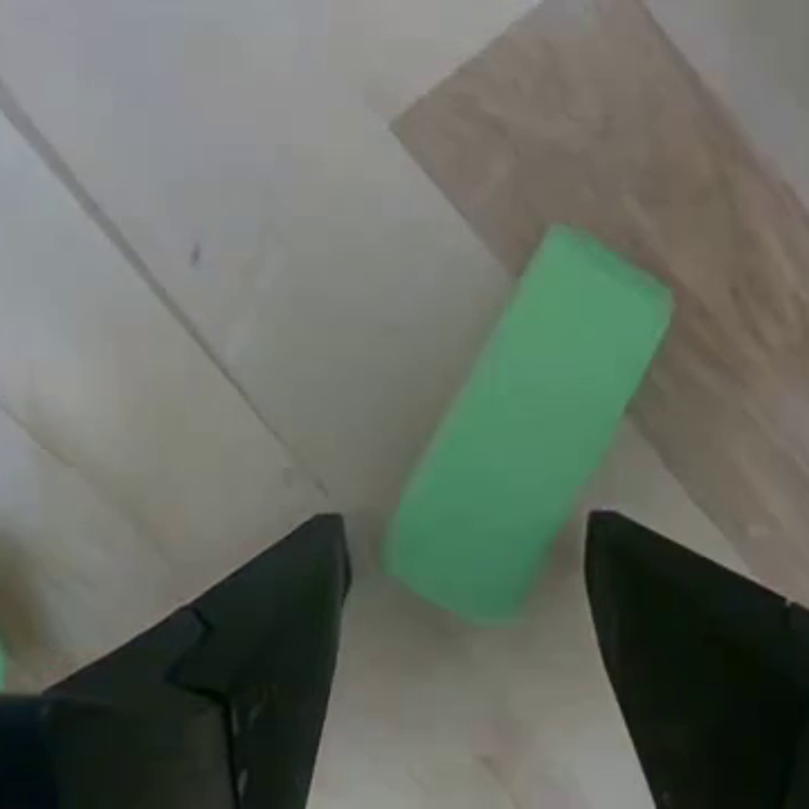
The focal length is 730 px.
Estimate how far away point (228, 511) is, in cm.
10.3
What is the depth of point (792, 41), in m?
0.115
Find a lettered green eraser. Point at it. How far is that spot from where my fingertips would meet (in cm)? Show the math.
Where the fingertips would meet: pixel (472, 539), depth ~ 11.0 cm
Lettered green eraser: pixel (522, 439), depth ~ 9.8 cm
Ahead = object depth - fingertip depth = 9.8 - 11.0 = -1.2 cm
Right of the fingertips ~ 0.6 cm
Down from the fingertips ~ -1.5 cm
Straight-line distance = sqrt(ahead**2 + right**2 + down**2) = sqrt((-1.2)**2 + 0.6**2 + (-1.5)**2) = 2.0 cm
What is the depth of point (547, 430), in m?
0.099
